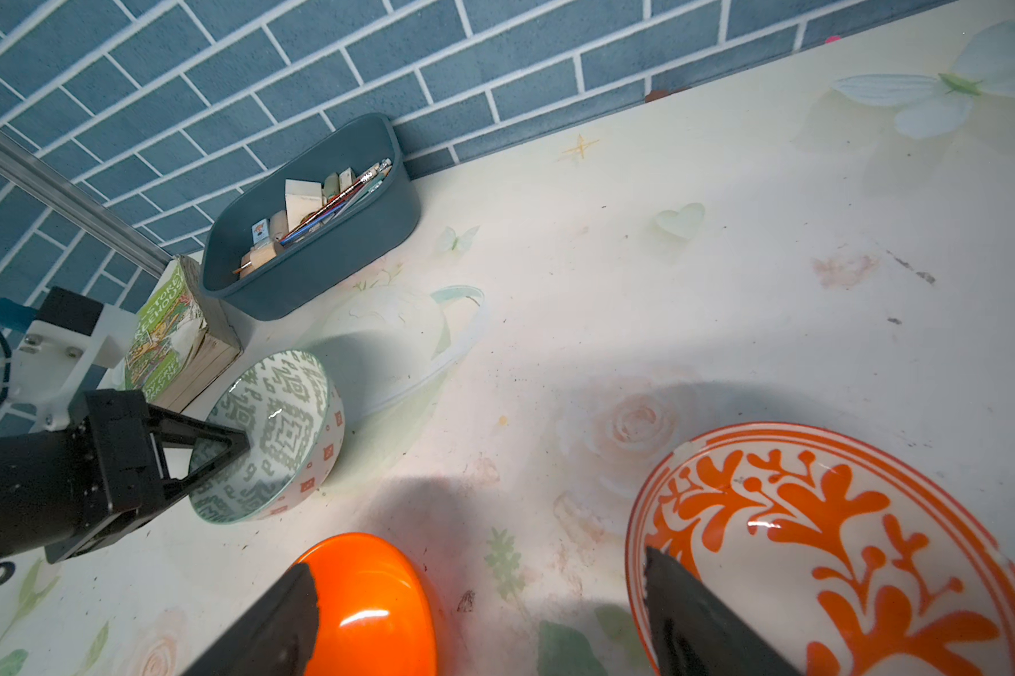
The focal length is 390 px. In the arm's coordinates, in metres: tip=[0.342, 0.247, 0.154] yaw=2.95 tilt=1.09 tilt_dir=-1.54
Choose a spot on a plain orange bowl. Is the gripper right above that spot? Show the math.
Plain orange bowl: at (376, 606)
Where the gripper would land: (578, 603)
Offset right in the picture ≈ -0.113 m
Offset up in the picture ≈ -0.002 m
Picture right, in the arm's axes = (cos(yaw), sin(yaw)) = (cos(2.95), sin(2.95)) = (-0.982, 0.190)
Picture up, in the arm's axes = (-sin(yaw), cos(yaw)) = (-0.190, -0.982)
Move = offset right × picture right + offset up × picture up = -0.113 × (-0.982, 0.190) + (-0.002) × (-0.190, -0.982) = (0.111, -0.020) m
Target = tip + move = (0.342, 0.247) + (0.111, -0.020) = (0.453, 0.227) m
Distance to move = √(0.111² + (-0.020)²) = 0.113 m
Lined up (within 0.02 m)? 0.113 ≥ 0.02, so no
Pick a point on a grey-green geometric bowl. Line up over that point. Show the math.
Grey-green geometric bowl: at (268, 433)
Where the gripper would land: (578, 603)
Offset right in the picture ≈ -0.214 m
Offset up in the picture ≈ 0.105 m
Picture right, in the arm's axes = (cos(yaw), sin(yaw)) = (cos(2.95), sin(2.95)) = (-0.982, 0.190)
Picture up, in the arm's axes = (-sin(yaw), cos(yaw)) = (-0.190, -0.982)
Move = offset right × picture right + offset up × picture up = -0.214 × (-0.982, 0.190) + 0.105 × (-0.190, -0.982) = (0.190, -0.144) m
Target = tip + move = (0.342, 0.247) + (0.190, -0.144) = (0.532, 0.103) m
Distance to move = √(0.190² + (-0.144)²) = 0.238 m
Lined up to begin with (within 0.02 m)? 0.238 ≥ 0.02, so no
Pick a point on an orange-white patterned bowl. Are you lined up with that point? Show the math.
Orange-white patterned bowl: at (808, 534)
Where the gripper would land: (578, 603)
Offset right in the picture ≈ 0.109 m
Offset up in the picture ≈ 0.024 m
Picture right, in the arm's axes = (cos(yaw), sin(yaw)) = (cos(2.95), sin(2.95)) = (-0.982, 0.190)
Picture up, in the arm's axes = (-sin(yaw), cos(yaw)) = (-0.190, -0.982)
Move = offset right × picture right + offset up × picture up = 0.109 × (-0.982, 0.190) + 0.024 × (-0.190, -0.982) = (-0.112, -0.003) m
Target = tip + move = (0.342, 0.247) + (-0.112, -0.003) = (0.230, 0.244) m
Distance to move = √((-0.112)² + (-0.003)²) = 0.112 m
Lined up (within 0.02 m)? 0.112 ≥ 0.02, so no
